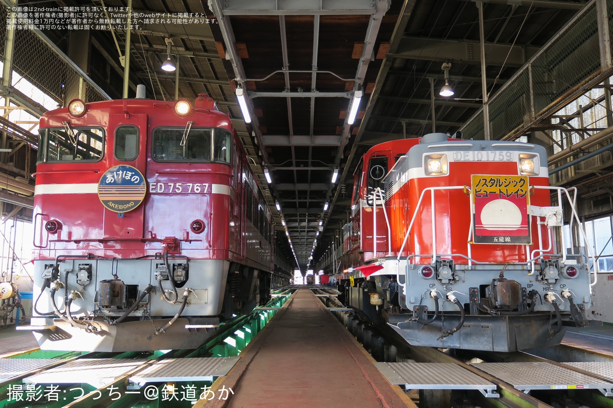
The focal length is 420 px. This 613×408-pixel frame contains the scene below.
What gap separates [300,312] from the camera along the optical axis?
13.2 meters

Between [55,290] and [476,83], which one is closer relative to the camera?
[55,290]

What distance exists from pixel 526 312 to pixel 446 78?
26.5ft

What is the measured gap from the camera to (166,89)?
16391 millimetres

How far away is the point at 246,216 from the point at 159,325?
10.4 feet

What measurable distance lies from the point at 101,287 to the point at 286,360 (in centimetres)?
255

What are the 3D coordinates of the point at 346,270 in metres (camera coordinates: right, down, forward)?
(1.13, 1.89, 12.12)

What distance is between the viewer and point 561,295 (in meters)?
5.22

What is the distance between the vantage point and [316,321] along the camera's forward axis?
10.3 metres

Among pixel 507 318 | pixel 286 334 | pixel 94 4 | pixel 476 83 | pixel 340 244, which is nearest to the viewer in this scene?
pixel 507 318

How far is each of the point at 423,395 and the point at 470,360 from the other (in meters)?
1.76

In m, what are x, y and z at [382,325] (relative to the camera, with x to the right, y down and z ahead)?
(1.74, 2.78, 9.69)

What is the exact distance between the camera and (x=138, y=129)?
6.08m

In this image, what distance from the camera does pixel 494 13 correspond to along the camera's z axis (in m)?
11.1

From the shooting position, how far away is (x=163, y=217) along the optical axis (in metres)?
5.80

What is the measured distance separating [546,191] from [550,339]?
1.96 meters

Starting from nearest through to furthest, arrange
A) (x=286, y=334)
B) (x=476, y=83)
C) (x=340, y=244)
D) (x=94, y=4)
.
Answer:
(x=286, y=334) < (x=94, y=4) < (x=476, y=83) < (x=340, y=244)

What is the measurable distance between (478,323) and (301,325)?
5.04 meters

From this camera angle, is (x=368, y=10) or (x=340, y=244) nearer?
(x=368, y=10)

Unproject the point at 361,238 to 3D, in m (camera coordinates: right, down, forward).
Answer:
(0.98, 0.61, 7.57)

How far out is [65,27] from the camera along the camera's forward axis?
11.6m

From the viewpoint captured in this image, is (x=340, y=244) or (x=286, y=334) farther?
(x=340, y=244)

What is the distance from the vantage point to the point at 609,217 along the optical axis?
40.4ft
